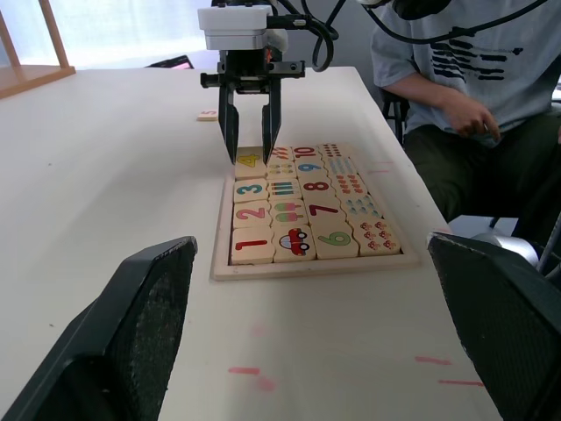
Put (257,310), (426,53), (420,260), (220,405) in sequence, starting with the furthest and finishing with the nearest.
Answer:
(426,53) > (420,260) > (257,310) > (220,405)

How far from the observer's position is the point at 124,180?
1.051ft

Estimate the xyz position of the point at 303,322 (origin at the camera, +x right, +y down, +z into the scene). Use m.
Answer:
(0.013, 0.059, 0.183)

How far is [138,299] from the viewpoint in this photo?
6.4 centimetres

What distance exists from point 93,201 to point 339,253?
0.21 meters

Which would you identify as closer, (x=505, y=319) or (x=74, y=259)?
(x=505, y=319)

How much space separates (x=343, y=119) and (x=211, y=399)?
38.9cm

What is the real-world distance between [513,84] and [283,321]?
0.92 metres

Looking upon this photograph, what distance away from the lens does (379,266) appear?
0.21 metres

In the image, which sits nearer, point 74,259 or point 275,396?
point 275,396

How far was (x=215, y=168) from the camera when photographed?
0.34 m

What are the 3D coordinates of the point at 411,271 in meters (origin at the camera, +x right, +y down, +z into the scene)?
(0.082, 0.037, 0.214)

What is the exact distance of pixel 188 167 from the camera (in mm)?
341

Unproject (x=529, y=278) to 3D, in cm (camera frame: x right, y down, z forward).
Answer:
(4.9, 1.3, 6.7)

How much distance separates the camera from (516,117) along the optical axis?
33.31 inches

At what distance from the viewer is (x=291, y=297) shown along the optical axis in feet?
0.65

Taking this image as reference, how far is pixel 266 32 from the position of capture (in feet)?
0.92

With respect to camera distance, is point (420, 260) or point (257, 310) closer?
point (257, 310)

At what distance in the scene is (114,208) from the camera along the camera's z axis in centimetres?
27.9

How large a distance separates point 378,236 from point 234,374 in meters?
0.13

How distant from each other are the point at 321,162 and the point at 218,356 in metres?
0.22

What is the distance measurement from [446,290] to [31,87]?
0.78 metres

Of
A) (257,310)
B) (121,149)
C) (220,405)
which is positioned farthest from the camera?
(121,149)
